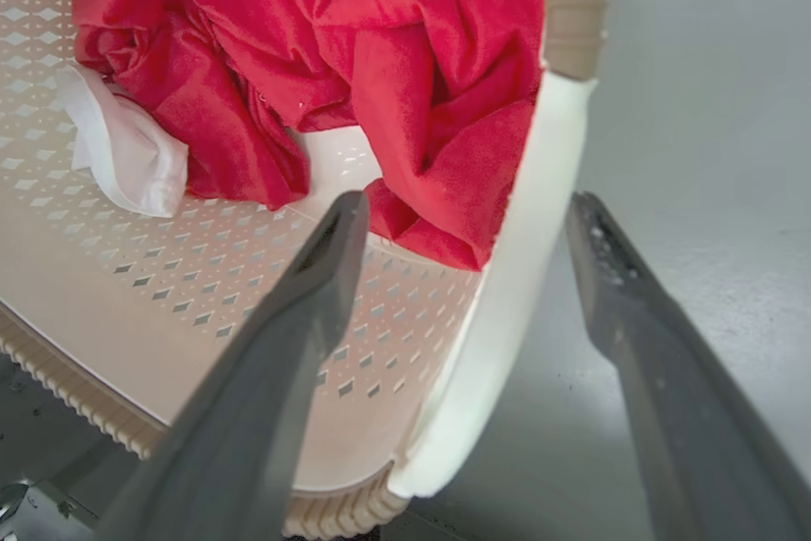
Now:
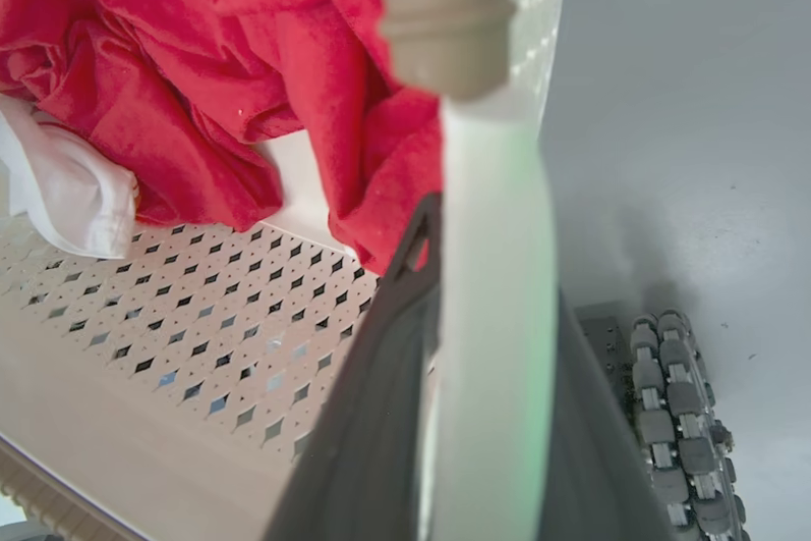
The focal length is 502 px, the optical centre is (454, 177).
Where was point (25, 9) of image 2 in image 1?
moved
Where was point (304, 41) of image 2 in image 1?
moved
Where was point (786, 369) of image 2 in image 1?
out of view
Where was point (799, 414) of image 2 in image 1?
out of view
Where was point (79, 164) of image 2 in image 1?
moved
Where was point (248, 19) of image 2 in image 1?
moved
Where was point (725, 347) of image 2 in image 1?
out of view
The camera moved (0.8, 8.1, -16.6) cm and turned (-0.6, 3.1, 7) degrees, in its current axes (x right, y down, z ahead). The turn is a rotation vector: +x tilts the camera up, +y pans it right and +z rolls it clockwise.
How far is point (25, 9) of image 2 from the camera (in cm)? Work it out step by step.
Same point in image 1: it moved, so can't triangulate
Depth ≈ 21.9 cm
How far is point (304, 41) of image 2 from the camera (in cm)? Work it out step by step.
Same point in image 1: it moved, so can't triangulate
Depth ≈ 18.8 cm
